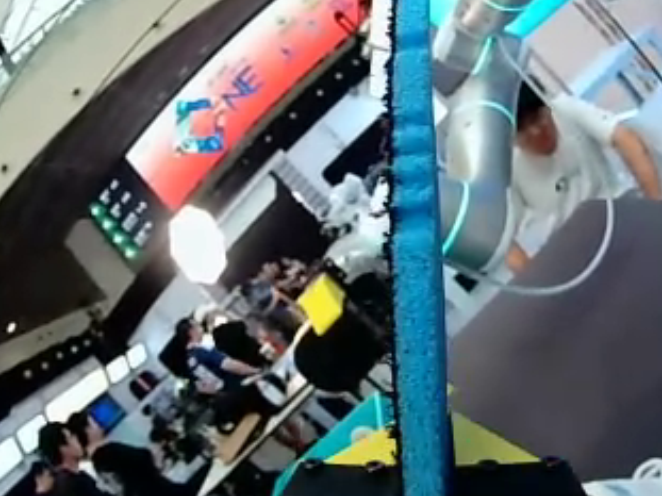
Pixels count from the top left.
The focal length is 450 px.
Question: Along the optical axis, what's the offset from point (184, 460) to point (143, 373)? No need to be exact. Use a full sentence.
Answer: With point (184, 460) set to zero depth, point (143, 373) sits at 3.6 metres.

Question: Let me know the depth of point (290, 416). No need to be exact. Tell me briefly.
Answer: The image puts point (290, 416) at a depth of 2.1 metres.

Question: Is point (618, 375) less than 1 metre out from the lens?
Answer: yes

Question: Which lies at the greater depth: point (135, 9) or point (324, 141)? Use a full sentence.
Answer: Seen from the camera, of point (135, 9) and point (324, 141) the further one is point (324, 141).

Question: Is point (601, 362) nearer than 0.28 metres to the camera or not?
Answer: no

